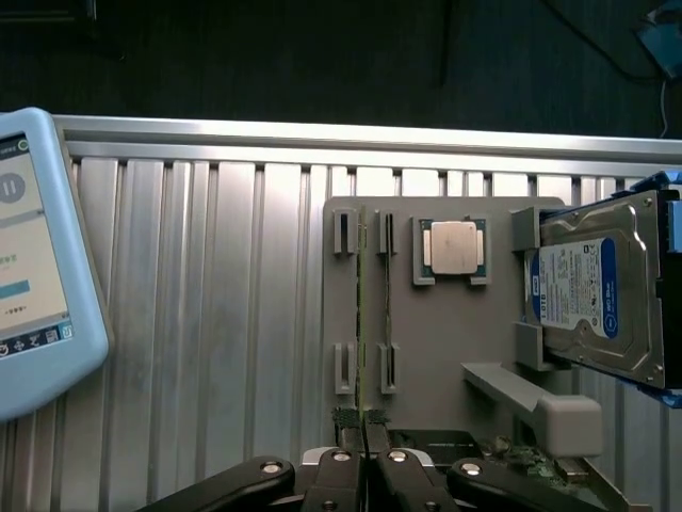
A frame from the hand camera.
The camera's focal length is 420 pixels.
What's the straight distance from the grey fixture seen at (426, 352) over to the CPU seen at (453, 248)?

~8.9 cm

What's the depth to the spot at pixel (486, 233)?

~34.4 cm

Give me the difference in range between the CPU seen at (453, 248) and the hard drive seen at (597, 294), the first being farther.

~8.8 cm

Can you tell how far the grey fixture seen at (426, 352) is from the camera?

~34.8 cm

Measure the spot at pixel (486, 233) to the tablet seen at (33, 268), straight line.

~35.7 cm

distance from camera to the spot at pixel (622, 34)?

~129.7 cm

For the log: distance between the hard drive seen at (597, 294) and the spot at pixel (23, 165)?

~41.9 cm

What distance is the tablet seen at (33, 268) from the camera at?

~31.7 cm

